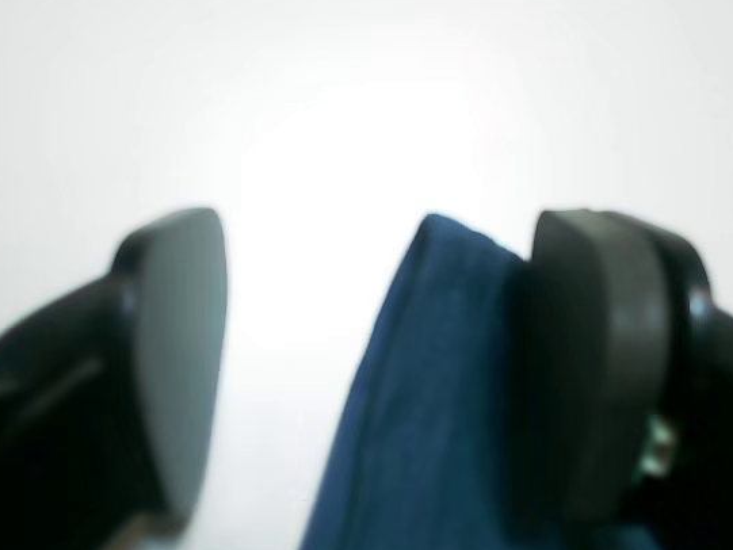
1. Which is farther from the spot the photo was taken from, the point at column 492, row 33 or the point at column 381, row 411? Answer in a sentence.
Ranking the point at column 492, row 33 and the point at column 381, row 411 by depth, the farther comes out as the point at column 492, row 33.
2. The point at column 698, row 86 vs the point at column 190, row 541: is the first one farther from the camera? True or false?
true
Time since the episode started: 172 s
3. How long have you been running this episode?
The episode started 172 seconds ago.
4. Give the depth of the point at pixel column 439, row 515 relative to the camera. Answer in a sentence.
Along the camera's viewing axis, the point at pixel column 439, row 515 is 0.110 m out.
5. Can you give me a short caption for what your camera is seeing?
Dark blue fabric beside a gripper's right finger, against a bright white background.
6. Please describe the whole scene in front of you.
My two dark gripper fingers come in from the left and right edges, with a piece of dark blue fabric next to the right one. Behind them is a plain, bright white background, and the picture is rather blurry.
